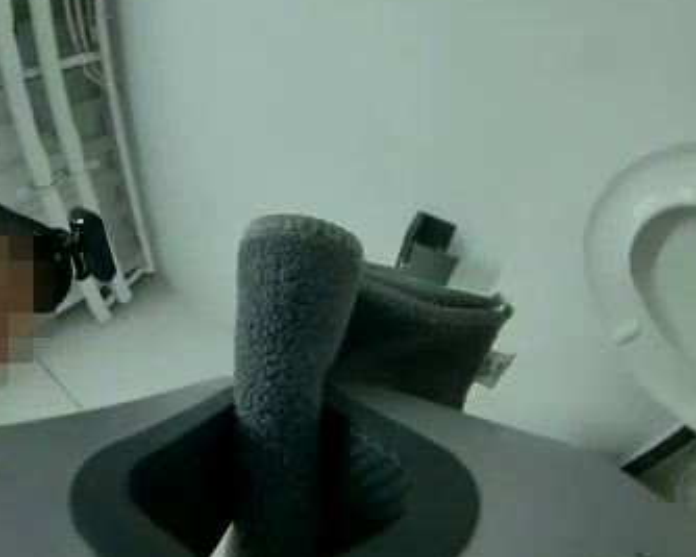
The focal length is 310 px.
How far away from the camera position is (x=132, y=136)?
1.24 m

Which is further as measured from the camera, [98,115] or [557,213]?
[98,115]

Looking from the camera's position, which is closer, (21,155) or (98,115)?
(21,155)

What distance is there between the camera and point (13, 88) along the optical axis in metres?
0.64

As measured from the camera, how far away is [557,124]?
1.803 feet

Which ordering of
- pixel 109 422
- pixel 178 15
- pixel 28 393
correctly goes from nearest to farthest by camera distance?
pixel 109 422
pixel 178 15
pixel 28 393

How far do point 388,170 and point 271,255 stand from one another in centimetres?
76.6

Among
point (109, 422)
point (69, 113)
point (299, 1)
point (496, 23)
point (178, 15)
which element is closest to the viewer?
point (109, 422)

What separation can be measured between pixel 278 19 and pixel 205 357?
1681 millimetres

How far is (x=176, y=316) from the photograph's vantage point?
1818mm

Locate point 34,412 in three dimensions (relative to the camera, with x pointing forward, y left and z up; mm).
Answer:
(1139, 1605, -801)

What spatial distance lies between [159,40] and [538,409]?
74.09 inches

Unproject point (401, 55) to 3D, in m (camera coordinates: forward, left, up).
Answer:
(0.604, -0.138, 0.491)

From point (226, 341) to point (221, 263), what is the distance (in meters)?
0.60

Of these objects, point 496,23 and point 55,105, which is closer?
point 496,23

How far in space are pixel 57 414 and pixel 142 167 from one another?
55.88 inches

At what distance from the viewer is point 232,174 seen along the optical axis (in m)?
1.06

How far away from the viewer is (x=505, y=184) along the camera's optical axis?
2.212 feet

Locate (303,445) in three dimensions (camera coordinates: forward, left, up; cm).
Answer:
(8.9, 1.2, -5.0)

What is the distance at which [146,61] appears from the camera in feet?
3.02

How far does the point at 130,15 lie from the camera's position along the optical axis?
812mm

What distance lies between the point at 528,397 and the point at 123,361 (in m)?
1.92

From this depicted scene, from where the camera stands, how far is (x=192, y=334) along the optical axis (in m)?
1.76
